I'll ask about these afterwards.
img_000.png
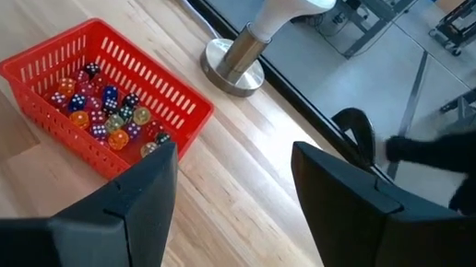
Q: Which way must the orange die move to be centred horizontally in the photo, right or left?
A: right
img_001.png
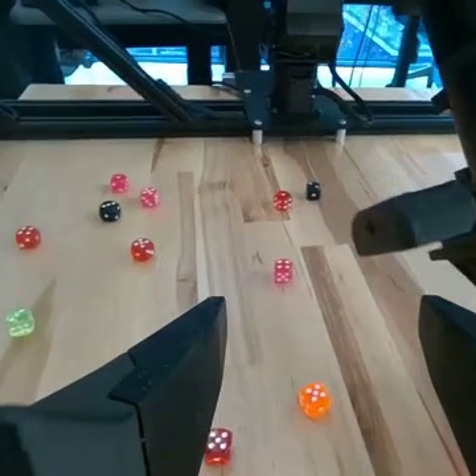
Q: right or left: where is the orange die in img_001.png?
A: right
